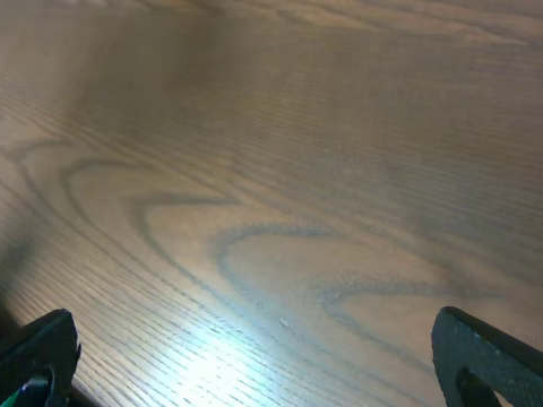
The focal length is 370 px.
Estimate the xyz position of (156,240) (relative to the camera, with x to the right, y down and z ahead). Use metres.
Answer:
(-0.103, 0.033, 0.322)

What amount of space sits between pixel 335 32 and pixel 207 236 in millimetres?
212

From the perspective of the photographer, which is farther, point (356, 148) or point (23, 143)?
point (23, 143)

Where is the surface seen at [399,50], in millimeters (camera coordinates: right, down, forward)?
(104, -124, 302)

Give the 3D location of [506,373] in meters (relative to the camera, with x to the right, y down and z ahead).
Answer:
(0.044, 0.032, 0.071)

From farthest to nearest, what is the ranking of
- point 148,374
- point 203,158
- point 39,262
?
point 39,262
point 203,158
point 148,374

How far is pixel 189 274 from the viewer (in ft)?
0.994

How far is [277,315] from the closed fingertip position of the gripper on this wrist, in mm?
184

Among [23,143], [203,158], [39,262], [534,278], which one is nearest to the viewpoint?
[534,278]

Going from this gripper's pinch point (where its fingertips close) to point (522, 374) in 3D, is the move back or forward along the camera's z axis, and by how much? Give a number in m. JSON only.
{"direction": "back", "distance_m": 0.027}

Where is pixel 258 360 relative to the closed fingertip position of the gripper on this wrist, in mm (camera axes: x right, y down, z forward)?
(-4, 79, 172)

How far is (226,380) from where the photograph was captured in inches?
10.58

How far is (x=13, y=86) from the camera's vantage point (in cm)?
45.9

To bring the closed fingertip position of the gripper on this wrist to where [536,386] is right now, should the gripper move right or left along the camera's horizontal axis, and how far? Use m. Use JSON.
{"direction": "right", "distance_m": 0.051}

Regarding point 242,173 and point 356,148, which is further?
point 242,173

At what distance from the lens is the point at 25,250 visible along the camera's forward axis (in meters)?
0.368

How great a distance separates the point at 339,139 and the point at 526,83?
5.19 inches

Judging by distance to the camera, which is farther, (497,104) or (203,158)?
(203,158)

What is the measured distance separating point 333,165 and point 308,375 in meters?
0.155

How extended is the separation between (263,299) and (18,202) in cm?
30.8

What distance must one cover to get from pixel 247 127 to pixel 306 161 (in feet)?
0.215

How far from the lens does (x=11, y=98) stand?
45.2cm

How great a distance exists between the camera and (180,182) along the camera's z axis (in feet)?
1.089

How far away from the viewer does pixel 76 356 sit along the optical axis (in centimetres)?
9.4

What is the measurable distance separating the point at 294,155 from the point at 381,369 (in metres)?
0.168

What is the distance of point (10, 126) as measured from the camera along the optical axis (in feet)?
1.429

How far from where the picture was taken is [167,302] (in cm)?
30.1
